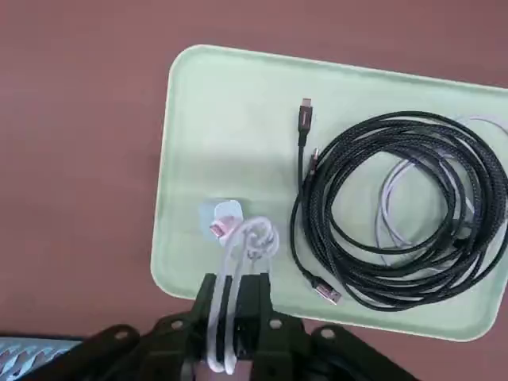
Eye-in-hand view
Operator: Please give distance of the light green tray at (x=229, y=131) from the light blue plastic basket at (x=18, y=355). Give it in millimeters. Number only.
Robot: 373
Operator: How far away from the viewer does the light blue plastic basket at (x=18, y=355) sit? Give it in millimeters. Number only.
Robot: 370
